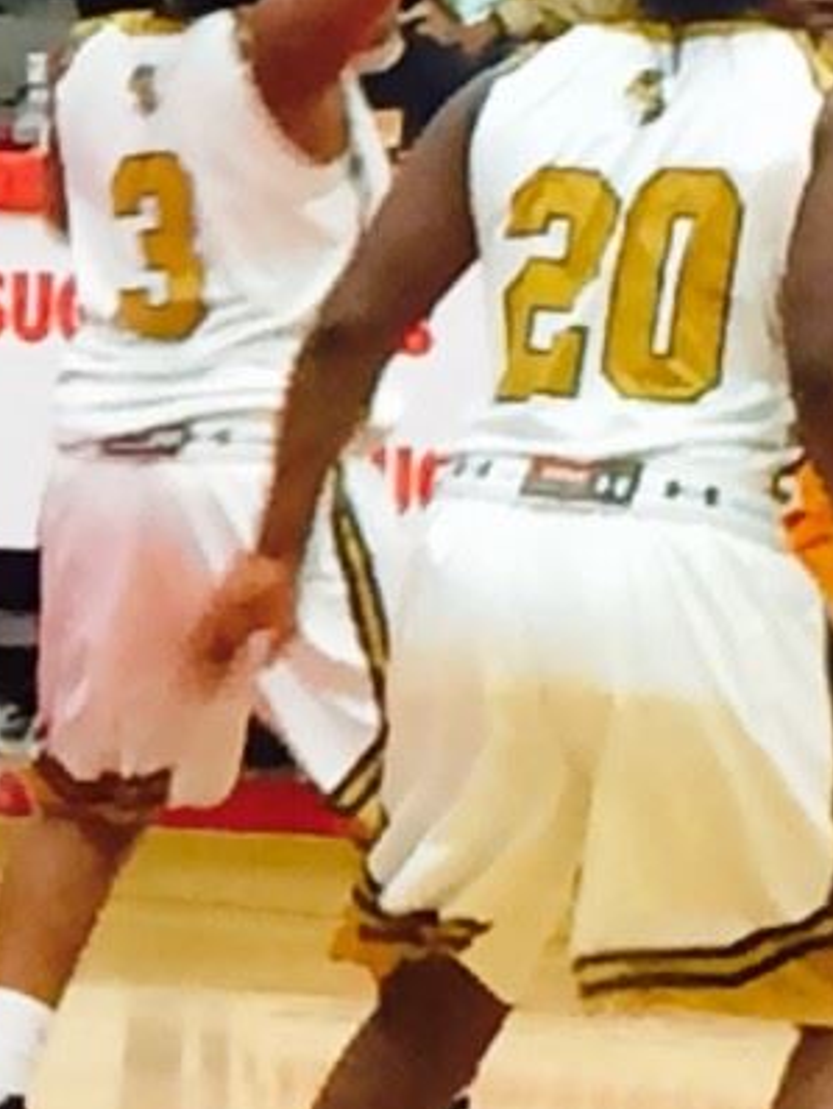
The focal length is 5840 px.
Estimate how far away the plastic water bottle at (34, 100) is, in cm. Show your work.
Edge pixels: (44, 50), (27, 149)
Real size ≈ 22.1 cm
Size in the image = √((44 - 27)² + (149 - 50)²) = 100 px
Distance from the camera = focal length × real size / size in the image = 5840 × 22.1 / 100 = 1290.6 cm
